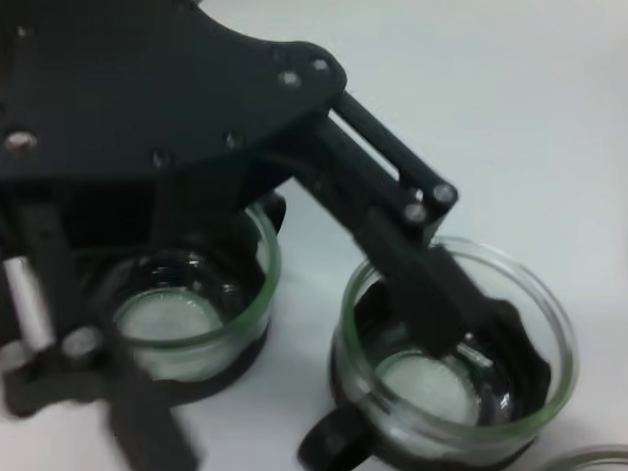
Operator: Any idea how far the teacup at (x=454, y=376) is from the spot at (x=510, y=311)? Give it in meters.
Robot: Approximately 0.039 m.
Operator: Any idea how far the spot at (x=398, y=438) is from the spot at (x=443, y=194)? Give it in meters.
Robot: Approximately 0.084 m.
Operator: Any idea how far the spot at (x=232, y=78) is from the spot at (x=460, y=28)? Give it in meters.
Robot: Approximately 0.285 m.
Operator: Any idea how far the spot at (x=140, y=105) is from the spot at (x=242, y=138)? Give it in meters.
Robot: Approximately 0.022 m.
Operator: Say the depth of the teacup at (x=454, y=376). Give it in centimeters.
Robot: Approximately 26.8 cm.
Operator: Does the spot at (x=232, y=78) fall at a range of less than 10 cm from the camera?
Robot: Nope.
